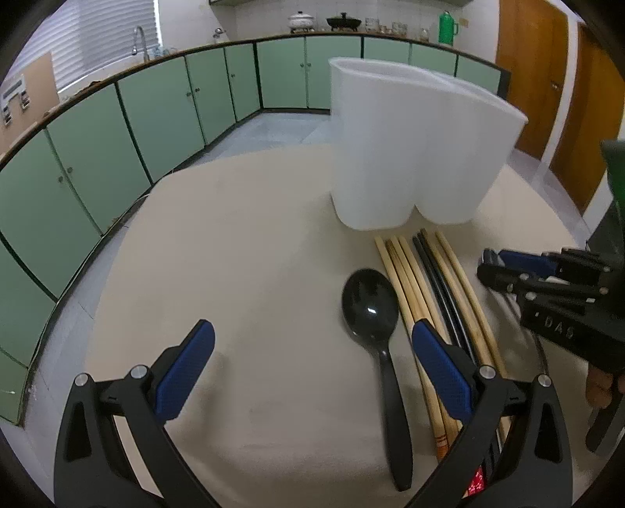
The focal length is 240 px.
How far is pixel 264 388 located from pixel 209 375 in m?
0.034

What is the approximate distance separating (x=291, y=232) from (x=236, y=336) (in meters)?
0.092

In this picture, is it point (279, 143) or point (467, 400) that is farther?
point (279, 143)

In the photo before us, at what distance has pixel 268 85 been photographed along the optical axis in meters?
1.734

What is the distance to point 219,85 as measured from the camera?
1291mm

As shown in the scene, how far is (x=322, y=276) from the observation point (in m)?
0.164

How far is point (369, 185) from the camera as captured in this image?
148mm

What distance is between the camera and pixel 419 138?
0.378 ft

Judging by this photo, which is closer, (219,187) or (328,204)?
(328,204)

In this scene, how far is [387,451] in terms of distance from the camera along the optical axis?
0.091 metres

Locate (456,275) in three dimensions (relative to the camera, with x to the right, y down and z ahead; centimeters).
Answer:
(11.0, 1.5, 16.1)

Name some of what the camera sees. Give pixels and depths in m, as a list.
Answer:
- black spoon [375,332]: 0.126 m
- white two-compartment holder [414,156]: 0.127 m
- beige round table [254,274]: 0.167 m

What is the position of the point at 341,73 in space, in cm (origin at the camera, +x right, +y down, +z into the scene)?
(1.5, -9.8, 10.1)

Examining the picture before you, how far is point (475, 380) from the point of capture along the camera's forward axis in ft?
0.203

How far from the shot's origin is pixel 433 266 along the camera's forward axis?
0.164 m

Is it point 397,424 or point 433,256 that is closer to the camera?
point 397,424

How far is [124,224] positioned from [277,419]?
1372 mm

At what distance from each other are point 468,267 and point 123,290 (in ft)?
0.953
